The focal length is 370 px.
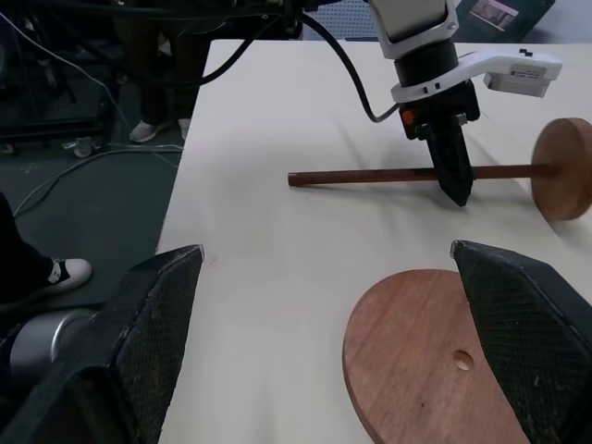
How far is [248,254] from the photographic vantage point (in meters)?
0.284

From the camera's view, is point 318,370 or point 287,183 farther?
point 287,183

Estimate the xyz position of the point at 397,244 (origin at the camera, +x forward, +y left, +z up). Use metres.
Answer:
(0.297, -0.086, -0.020)

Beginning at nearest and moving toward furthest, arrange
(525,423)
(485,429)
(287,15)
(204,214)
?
(525,423) → (485,429) → (287,15) → (204,214)

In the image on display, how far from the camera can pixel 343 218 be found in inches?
12.53

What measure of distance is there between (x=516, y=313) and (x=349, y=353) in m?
0.154

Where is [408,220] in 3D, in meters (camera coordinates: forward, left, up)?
(0.318, -0.102, -0.001)

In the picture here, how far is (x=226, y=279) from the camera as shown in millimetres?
266

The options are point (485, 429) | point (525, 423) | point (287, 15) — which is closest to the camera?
point (525, 423)

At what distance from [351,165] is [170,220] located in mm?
188

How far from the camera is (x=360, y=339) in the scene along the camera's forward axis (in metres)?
0.221

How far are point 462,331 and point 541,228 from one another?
159 mm

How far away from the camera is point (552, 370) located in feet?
0.209

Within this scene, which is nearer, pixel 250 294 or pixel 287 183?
pixel 250 294

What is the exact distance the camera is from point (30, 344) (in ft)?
1.004

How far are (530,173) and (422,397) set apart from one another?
0.232 metres

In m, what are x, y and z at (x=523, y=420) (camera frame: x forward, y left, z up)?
(0.072, -0.046, -0.040)

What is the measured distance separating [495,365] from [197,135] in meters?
0.385

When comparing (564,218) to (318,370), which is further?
(564,218)

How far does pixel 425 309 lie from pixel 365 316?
4.1cm

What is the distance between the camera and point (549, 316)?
0.209 ft

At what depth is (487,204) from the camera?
1.111 ft

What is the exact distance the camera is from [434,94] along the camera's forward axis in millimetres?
295
